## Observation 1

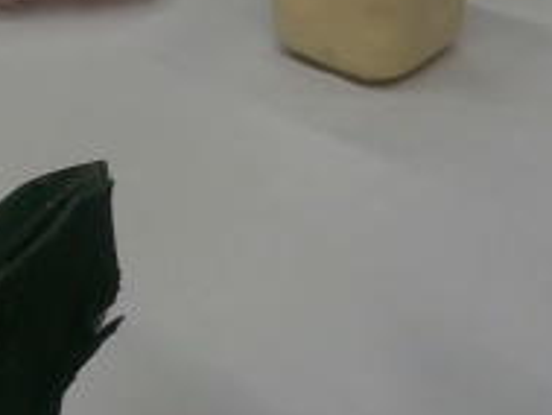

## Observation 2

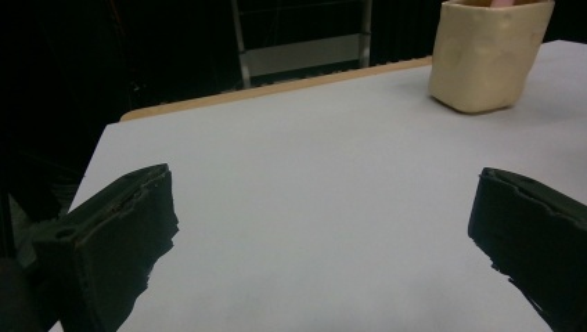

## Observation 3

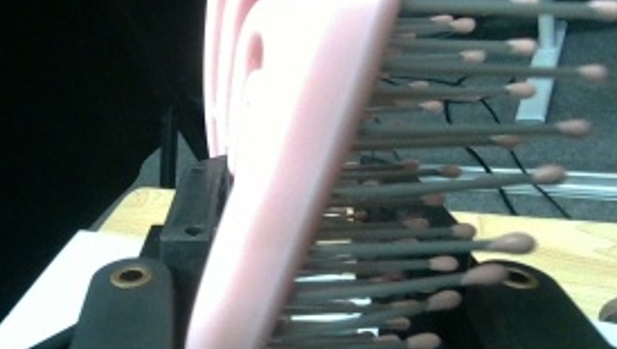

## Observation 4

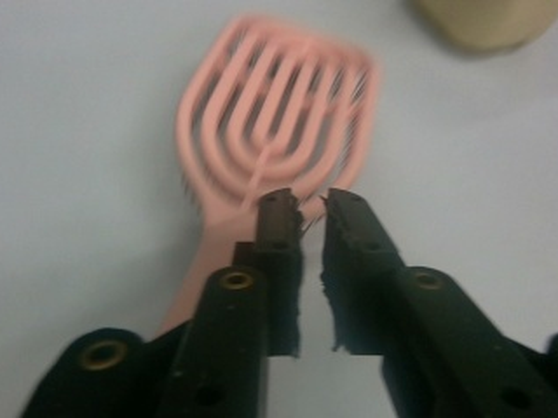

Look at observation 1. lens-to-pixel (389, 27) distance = 284 mm
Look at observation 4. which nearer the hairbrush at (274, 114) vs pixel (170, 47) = the hairbrush at (274, 114)
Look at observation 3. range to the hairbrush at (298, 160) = 51 mm
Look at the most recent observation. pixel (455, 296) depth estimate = 68 mm
